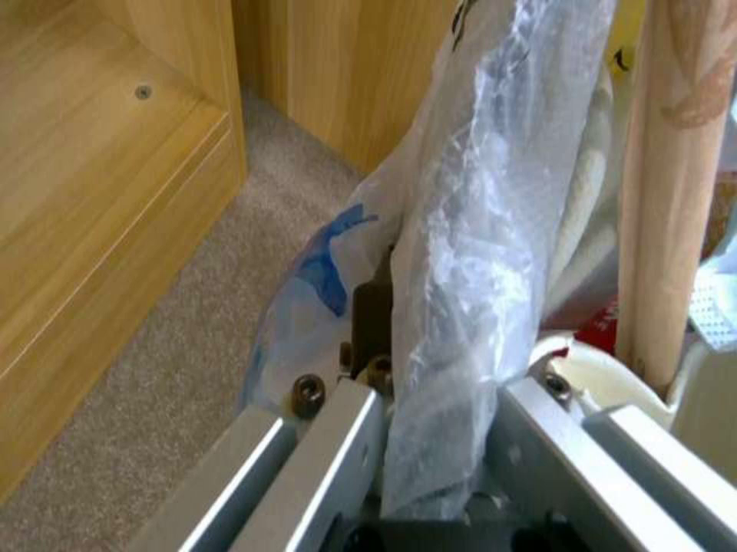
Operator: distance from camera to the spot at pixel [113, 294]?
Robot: ~0.303 m
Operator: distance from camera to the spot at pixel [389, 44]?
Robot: ~0.360 m
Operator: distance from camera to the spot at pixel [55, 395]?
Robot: ~0.290 m
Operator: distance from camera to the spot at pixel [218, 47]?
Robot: ~0.317 m
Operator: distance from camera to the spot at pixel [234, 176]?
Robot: ~0.402 m
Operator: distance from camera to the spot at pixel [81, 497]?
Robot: ~0.297 m
